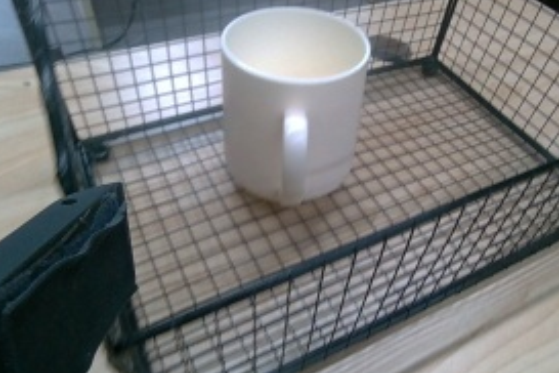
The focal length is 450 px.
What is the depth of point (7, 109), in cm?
33.9
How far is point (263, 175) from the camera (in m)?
0.253
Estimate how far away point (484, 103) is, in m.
0.390
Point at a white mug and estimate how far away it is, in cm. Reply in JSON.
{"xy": [297, 99], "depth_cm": 21.6}
